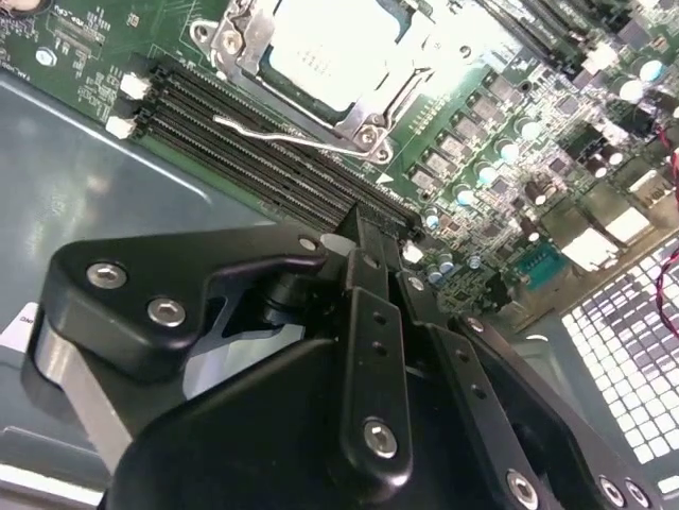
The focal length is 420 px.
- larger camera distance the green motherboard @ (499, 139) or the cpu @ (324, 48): the green motherboard
